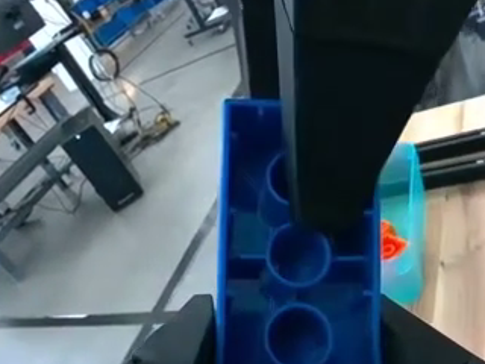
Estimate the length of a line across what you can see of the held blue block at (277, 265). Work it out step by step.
Actual size ≈ 3.1 cm
Endpoints: (217, 265), (379, 265)
Size in pixels = 379 - 217 = 162 px
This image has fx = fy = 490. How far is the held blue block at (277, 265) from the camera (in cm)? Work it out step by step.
Depth = focal length * actual size / size in pixels = 490 * 3.1 / 162 = 9.4 cm
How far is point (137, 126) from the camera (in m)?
4.357
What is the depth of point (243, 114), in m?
0.103
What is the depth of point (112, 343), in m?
2.245
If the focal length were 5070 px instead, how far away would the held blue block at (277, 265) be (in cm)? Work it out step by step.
Depth = focal length * actual size / size in pixels = 5070 * 3.1 / 162 = 97.0 cm
